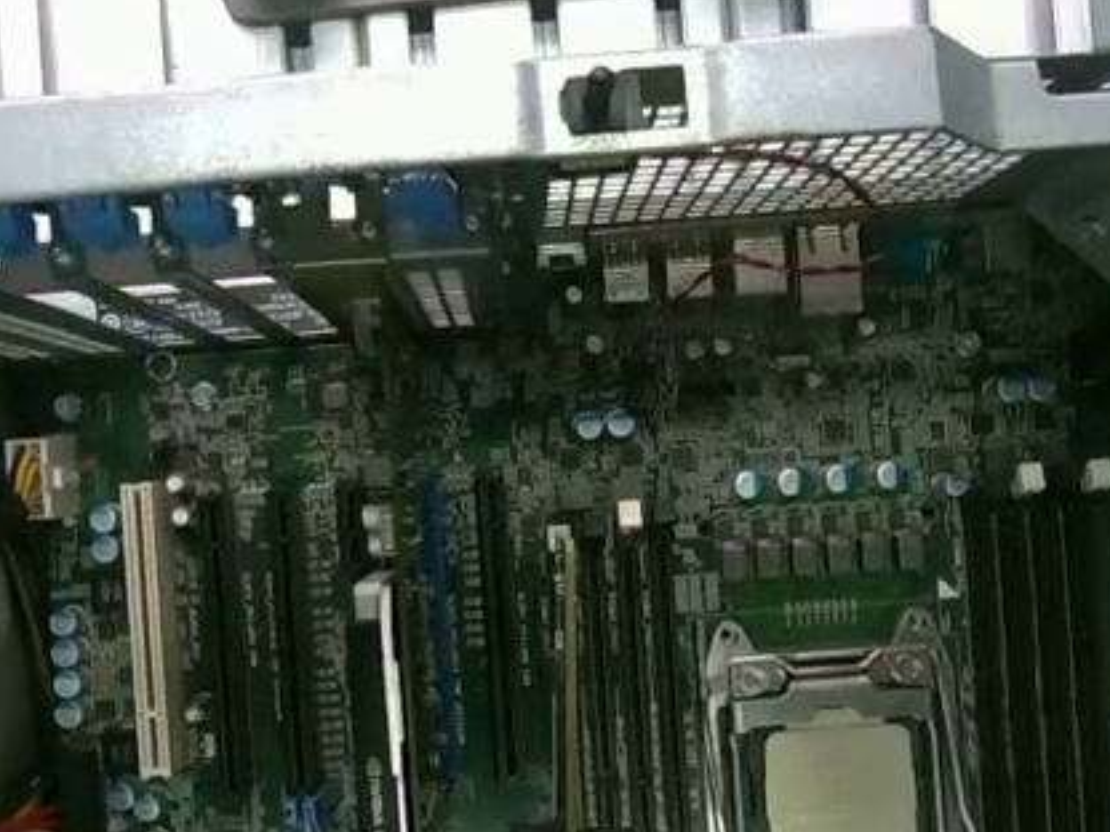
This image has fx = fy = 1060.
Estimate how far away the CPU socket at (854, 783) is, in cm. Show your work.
Real size ≈ 7.4 cm
Edges: (709, 793), (959, 776)
Size in pixels = √((959 − 709)² + (793 − 776)²) = 251 px
Depth = focal length × real size ÷ size in pixels = 1060 × 7.4 ÷ 251 = 31.3 cm
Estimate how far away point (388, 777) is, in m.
0.246
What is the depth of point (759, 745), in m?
0.310
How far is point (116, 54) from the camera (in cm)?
33.9
